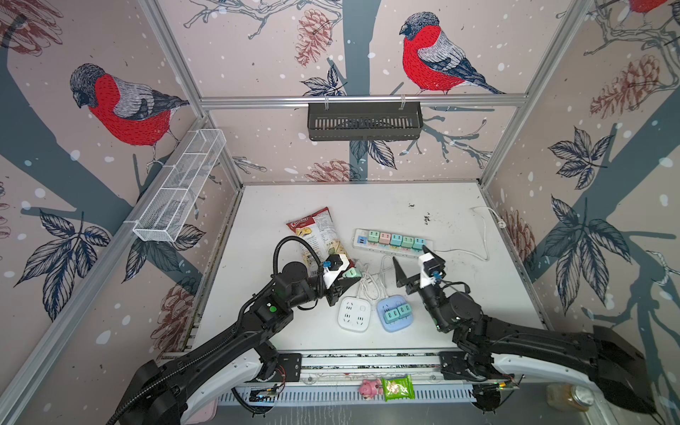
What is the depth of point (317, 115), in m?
0.96
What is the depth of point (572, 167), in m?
0.74
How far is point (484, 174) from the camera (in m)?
1.23
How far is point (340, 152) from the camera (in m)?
1.15
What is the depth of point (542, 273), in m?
0.91
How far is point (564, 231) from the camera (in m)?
0.79
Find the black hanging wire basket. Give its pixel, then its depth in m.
(327, 121), 0.956 m
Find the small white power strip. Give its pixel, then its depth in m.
(382, 205), 1.133 m
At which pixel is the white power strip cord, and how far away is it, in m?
(502, 224), 1.104 m
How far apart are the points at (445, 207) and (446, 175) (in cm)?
20.0
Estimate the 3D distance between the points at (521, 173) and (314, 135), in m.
0.80
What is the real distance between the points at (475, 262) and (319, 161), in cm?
77.1
